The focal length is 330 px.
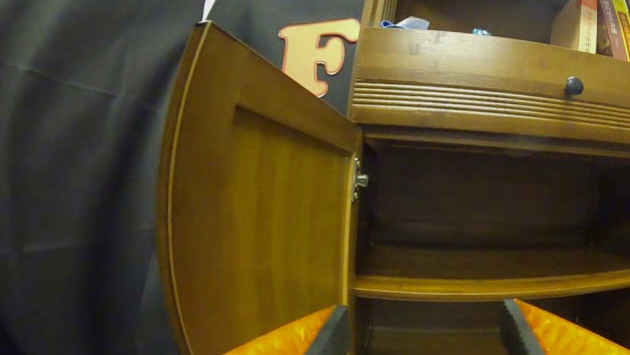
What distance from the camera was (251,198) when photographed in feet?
0.583

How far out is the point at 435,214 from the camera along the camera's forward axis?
662 millimetres

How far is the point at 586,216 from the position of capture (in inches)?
22.16

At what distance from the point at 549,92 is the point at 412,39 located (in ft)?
0.653

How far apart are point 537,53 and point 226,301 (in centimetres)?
45.3

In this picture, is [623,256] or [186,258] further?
[623,256]

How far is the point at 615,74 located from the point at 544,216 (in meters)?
0.436

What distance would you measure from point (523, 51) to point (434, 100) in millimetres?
153

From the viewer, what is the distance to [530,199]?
1.982ft

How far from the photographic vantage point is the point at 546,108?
0.310 meters

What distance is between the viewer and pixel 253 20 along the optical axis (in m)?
1.047

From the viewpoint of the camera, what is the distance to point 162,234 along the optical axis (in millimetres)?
122

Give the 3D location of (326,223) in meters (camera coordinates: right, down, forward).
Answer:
(0.008, 0.045, 0.280)

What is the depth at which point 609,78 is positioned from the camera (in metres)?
0.281

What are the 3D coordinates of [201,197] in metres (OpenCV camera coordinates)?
(-0.052, 0.010, 0.139)

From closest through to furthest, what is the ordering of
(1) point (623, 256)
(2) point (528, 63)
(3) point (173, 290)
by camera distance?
(3) point (173, 290)
(2) point (528, 63)
(1) point (623, 256)

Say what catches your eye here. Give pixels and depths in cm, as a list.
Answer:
- wooden shoe cabinet (524, 97): 32.0 cm
- dark knob (574, 86): 28.5 cm

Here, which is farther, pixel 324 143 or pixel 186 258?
pixel 324 143
